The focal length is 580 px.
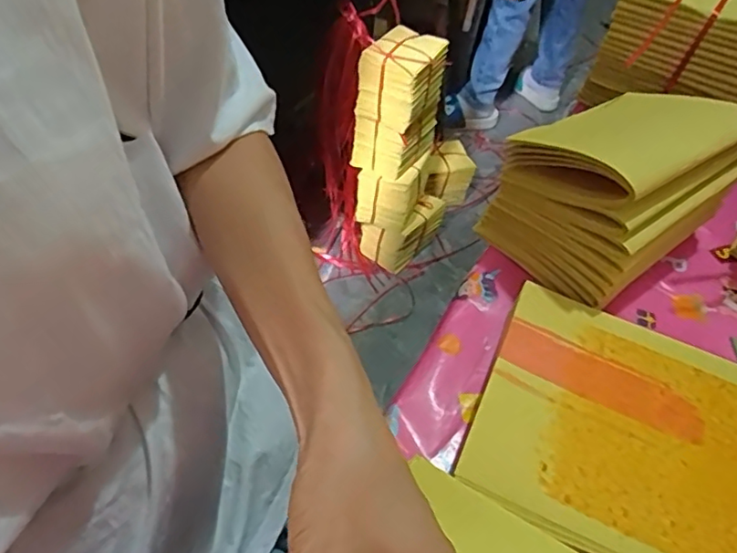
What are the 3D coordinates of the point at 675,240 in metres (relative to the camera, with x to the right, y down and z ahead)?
(0.232, -0.027, 0.444)

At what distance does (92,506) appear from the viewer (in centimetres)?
35.2

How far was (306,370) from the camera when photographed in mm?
267

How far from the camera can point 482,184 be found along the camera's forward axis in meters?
1.56

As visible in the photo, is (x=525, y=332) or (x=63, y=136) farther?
(x=525, y=332)

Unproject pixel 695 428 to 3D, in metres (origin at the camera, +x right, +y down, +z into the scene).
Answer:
(0.209, 0.097, 0.375)

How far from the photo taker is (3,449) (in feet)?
0.81

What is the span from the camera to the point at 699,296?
0.47m

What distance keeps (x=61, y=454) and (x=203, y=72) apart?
8.15 inches

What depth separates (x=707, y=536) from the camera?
0.33m

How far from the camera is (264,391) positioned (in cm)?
52.1

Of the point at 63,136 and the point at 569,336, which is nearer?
the point at 63,136

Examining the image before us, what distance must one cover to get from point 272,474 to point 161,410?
14.5 cm

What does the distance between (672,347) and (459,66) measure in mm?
1400

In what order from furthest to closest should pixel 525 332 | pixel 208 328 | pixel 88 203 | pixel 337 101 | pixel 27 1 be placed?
pixel 337 101
pixel 208 328
pixel 525 332
pixel 88 203
pixel 27 1

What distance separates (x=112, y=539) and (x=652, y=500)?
329mm

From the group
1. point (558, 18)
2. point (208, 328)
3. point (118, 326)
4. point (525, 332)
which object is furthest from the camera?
point (558, 18)

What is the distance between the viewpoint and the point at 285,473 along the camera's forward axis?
1.675ft

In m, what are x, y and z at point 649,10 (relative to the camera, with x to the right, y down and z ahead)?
(0.248, -0.235, 0.517)

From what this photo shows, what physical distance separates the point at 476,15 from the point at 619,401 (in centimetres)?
139.8

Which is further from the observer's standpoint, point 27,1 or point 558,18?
point 558,18

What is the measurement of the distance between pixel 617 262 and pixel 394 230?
3.013ft

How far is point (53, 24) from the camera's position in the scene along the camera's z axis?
20.2 centimetres
